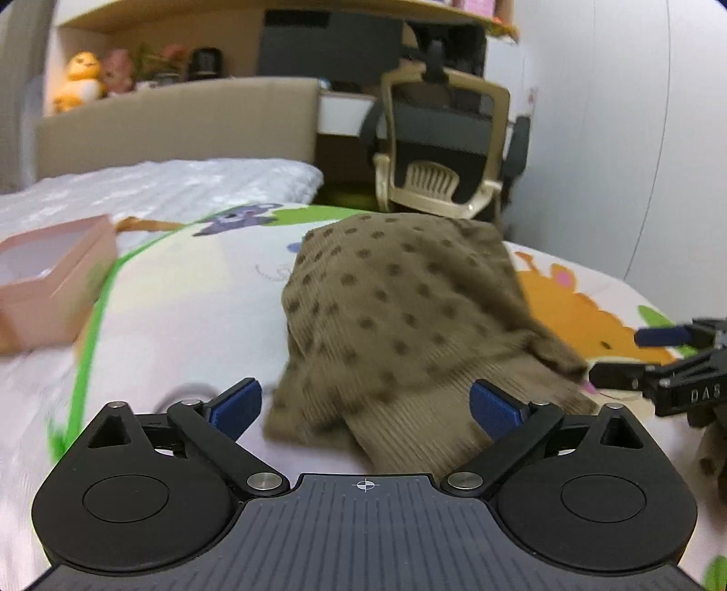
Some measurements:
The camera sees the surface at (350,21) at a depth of 127.3 centimeters.
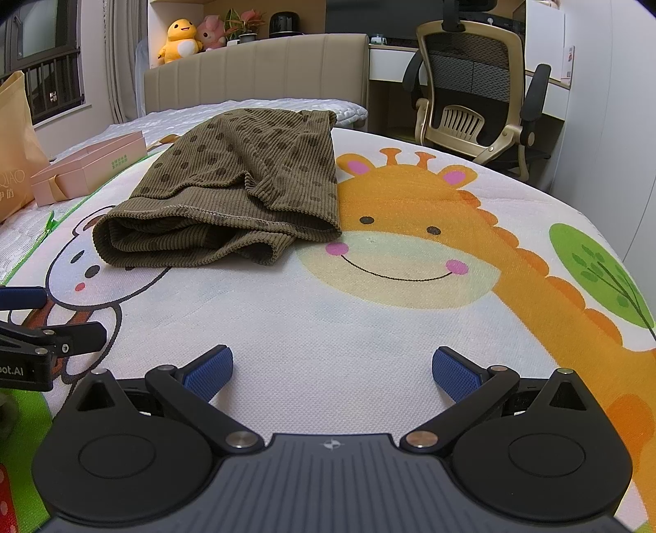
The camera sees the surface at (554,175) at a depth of 109.8 centimeters.
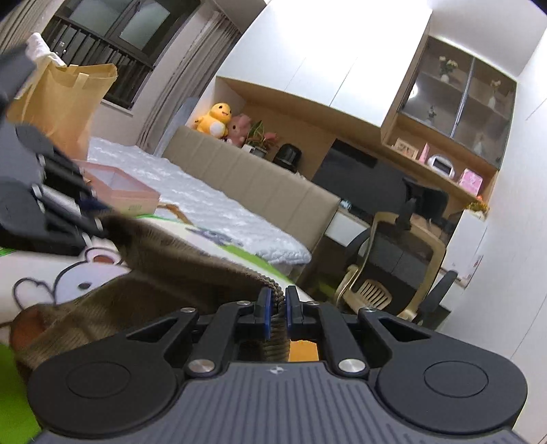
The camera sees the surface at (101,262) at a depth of 31.4 centimeters.
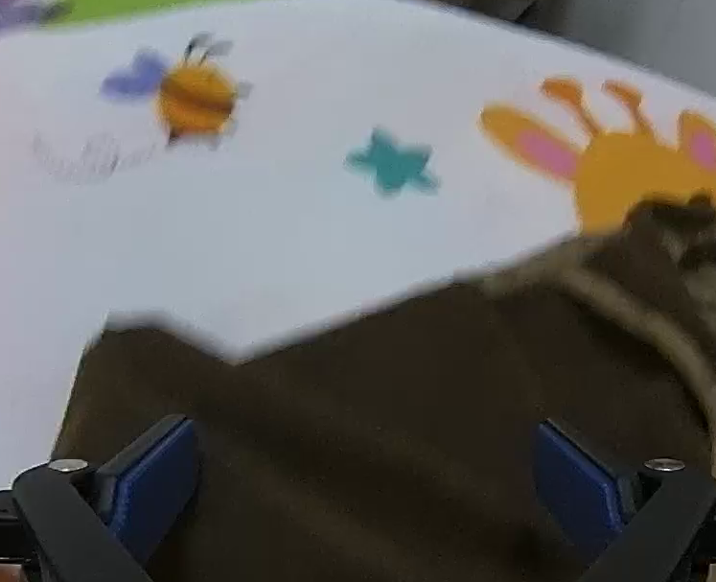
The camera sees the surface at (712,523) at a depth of 8.7 centimeters.
